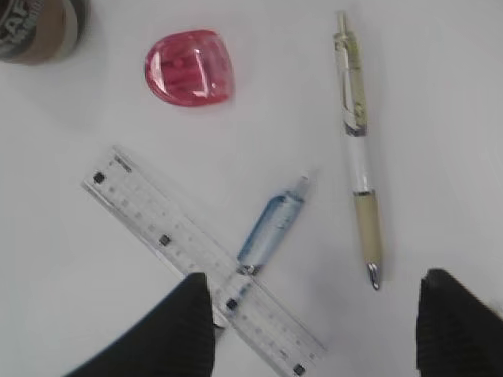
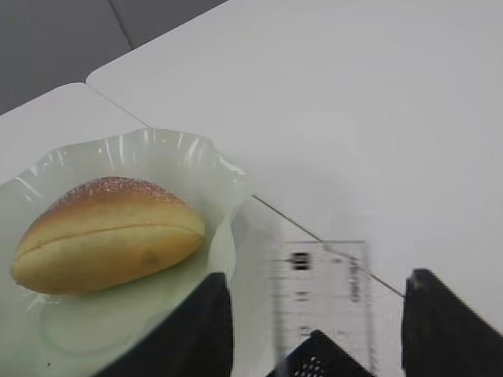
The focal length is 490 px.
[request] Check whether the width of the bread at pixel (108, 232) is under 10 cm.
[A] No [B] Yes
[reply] B
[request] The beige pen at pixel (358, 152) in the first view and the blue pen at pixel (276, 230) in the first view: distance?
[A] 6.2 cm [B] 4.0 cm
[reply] A
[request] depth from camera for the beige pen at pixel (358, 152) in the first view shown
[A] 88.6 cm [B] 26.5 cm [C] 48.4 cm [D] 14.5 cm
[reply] B
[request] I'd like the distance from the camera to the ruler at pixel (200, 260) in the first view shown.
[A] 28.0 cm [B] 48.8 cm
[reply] A
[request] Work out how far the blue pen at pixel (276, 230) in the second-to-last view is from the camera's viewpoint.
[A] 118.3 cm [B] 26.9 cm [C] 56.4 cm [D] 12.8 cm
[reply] B
